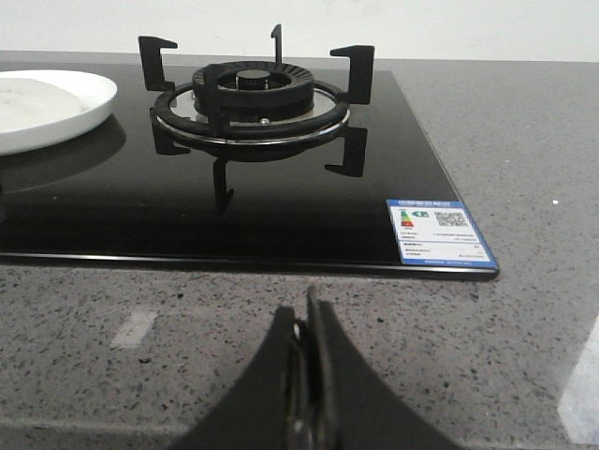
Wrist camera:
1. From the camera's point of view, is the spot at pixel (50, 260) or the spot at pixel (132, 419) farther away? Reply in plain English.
The spot at pixel (50, 260), it's more distant.
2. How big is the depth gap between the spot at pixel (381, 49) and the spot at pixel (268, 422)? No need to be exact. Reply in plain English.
By about 619 millimeters.
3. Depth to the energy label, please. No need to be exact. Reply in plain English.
251 millimeters.
